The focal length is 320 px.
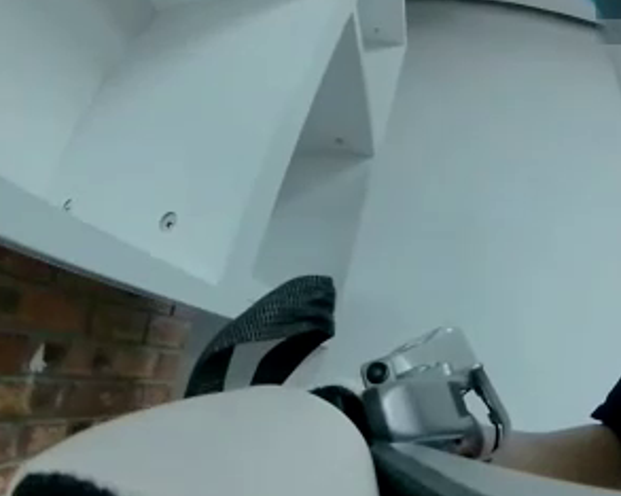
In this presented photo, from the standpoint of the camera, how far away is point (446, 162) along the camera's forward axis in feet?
2.82

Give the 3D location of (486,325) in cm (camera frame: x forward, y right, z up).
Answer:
(67.1, 41.5, -17.8)

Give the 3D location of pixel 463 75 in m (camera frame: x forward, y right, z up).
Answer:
(0.974, 0.503, 0.610)

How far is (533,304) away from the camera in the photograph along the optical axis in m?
0.66

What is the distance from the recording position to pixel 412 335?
70.9cm

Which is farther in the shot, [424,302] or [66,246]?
[424,302]

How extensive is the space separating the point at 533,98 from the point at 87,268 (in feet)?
4.02

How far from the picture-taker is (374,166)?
1.741 feet

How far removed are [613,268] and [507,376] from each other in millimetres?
430

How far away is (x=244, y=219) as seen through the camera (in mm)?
202

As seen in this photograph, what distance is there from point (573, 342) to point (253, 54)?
2.796 ft

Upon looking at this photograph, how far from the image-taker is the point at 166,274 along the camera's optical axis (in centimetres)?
14.2

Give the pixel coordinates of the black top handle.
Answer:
(265, 325)

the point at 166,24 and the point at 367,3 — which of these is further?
the point at 367,3

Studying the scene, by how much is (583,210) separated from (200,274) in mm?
973

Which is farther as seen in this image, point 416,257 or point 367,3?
point 416,257

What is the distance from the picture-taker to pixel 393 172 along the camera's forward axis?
2.918 ft

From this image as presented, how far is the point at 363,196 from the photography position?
51.1 centimetres
